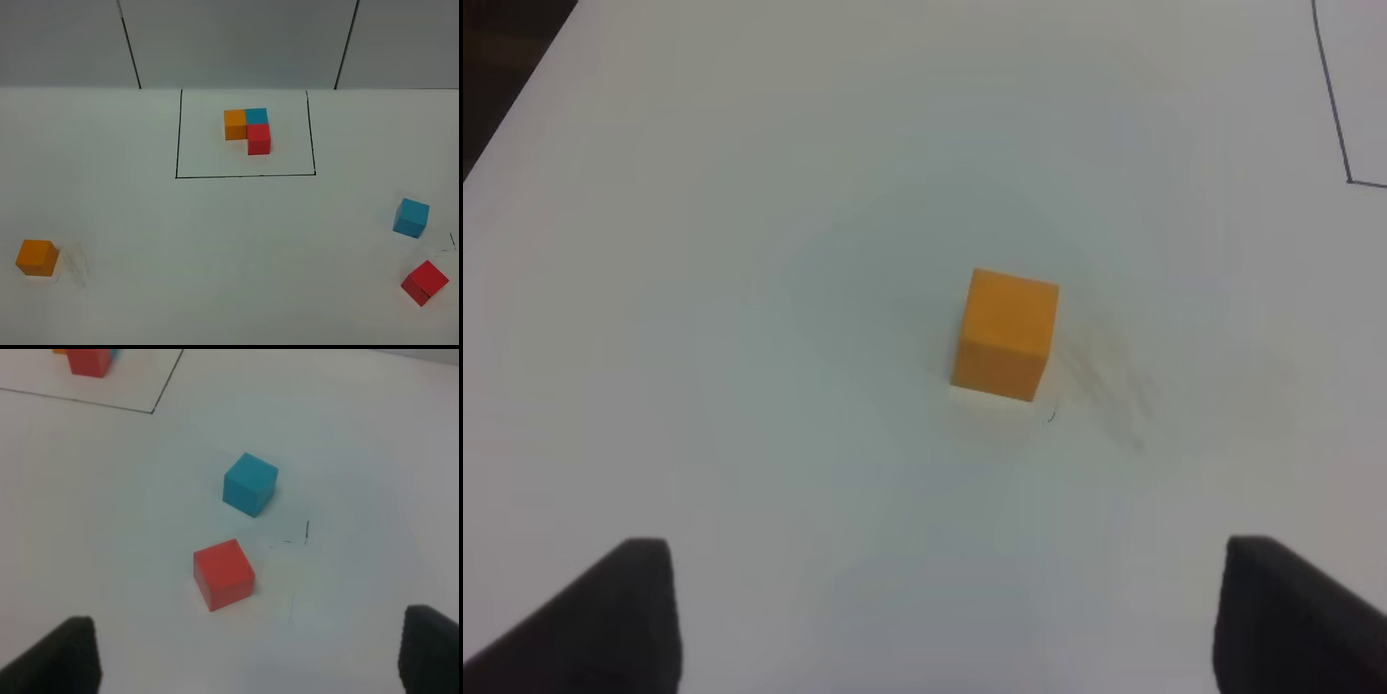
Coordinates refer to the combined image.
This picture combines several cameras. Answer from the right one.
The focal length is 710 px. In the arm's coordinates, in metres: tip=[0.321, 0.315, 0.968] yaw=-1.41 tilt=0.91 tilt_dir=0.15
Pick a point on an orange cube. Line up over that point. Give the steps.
Orange cube: at (1008, 332)
Where the gripper would land: (921, 676)
Error right in the picture ≈ 0.032 m
Error up in the picture ≈ 0.113 m
Picture right, in the arm's axes = (cos(yaw), sin(yaw)) = (cos(-1.41), sin(-1.41)) = (0.160, -0.987)
Picture up, in the arm's axes = (-sin(yaw), cos(yaw)) = (0.987, 0.160)
Move = error right × picture right + error up × picture up = 0.032 × (0.160, -0.987) + 0.113 × (0.987, 0.160) = (0.117, -0.014) m
New position = tip + move = (0.321, 0.315) + (0.117, -0.014) = (0.438, 0.301) m
Distance to move = √(0.117² + (-0.014)²) = 0.118 m
Lined up to begin with (within 0.02 m)? 0.118 ≥ 0.02, so no
